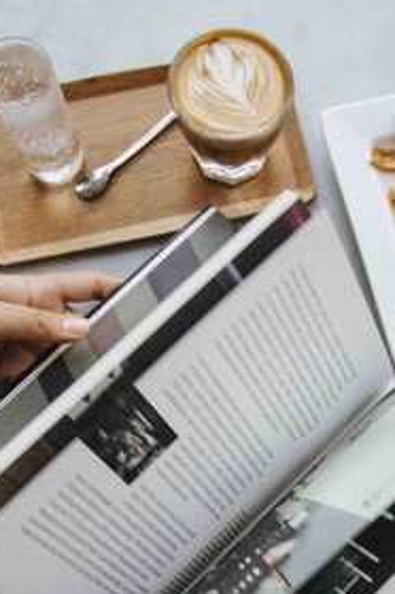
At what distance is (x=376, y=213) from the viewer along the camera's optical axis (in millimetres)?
960

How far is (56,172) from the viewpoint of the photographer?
1010mm

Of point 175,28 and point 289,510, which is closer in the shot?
point 289,510

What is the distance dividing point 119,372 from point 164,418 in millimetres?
55

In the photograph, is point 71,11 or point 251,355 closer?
point 251,355

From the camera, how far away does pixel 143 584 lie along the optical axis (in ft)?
2.39

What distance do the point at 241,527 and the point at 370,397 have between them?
0.16 m

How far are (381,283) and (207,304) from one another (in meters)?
0.35

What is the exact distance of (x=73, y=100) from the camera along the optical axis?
105 centimetres

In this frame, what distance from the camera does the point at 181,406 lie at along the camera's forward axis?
65 centimetres

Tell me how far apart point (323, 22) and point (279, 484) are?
546 mm

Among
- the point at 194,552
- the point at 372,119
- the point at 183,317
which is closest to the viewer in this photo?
the point at 183,317

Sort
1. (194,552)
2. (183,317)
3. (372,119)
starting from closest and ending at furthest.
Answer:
(183,317)
(194,552)
(372,119)

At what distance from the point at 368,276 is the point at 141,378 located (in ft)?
1.26

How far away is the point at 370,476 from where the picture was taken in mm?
667

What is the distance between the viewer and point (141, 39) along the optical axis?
1.08 metres

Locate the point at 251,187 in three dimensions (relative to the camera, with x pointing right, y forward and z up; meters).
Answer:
(0.06, 1.00, 0.11)

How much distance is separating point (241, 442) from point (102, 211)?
38 cm

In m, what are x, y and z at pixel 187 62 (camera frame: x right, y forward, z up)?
(-0.01, 0.96, 0.23)

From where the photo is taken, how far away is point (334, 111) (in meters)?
0.98

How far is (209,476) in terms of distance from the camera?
0.71m

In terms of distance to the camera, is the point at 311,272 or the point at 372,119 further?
the point at 372,119

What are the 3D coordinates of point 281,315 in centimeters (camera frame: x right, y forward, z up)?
(6, 68, -1)
